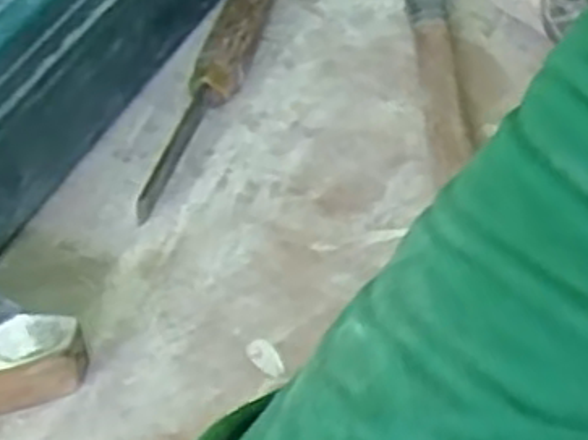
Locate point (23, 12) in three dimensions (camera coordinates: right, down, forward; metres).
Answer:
(-0.128, -0.099, 0.462)

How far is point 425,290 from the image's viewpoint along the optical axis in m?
0.293

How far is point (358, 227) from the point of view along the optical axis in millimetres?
535

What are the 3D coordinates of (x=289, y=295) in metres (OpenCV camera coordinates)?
(-0.002, 0.038, 0.504)

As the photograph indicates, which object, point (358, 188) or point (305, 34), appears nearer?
point (358, 188)

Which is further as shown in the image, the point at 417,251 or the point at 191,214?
the point at 191,214

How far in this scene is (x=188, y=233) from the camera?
529mm

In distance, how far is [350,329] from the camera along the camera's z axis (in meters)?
0.308

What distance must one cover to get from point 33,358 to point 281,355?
0.120 metres

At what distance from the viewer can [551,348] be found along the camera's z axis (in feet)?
0.909

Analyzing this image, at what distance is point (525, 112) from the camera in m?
0.299

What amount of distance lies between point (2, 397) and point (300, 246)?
0.550 feet

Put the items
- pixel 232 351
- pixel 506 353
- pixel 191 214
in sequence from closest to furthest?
pixel 506 353, pixel 232 351, pixel 191 214

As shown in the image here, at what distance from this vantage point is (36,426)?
461mm

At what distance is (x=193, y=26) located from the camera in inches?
24.20

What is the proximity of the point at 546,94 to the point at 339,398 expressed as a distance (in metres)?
0.110

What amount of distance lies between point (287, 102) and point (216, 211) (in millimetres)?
89

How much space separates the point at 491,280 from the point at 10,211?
1.006ft

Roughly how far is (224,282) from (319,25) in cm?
20.3

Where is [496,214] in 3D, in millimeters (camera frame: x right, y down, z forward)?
(59, -2, 286)

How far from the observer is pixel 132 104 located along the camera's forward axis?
0.577 meters

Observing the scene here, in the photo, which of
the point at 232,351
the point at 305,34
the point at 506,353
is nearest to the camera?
the point at 506,353
